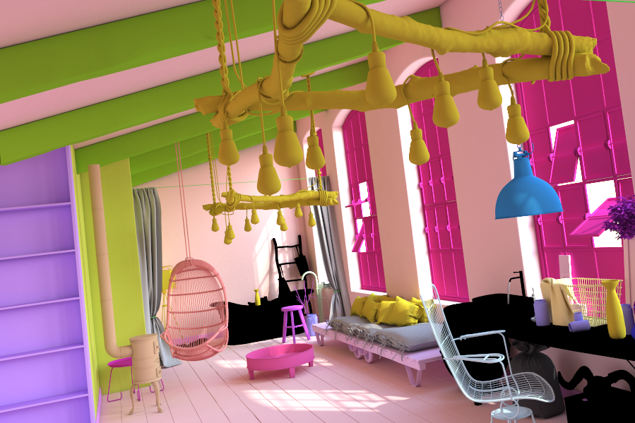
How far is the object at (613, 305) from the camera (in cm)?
422.1
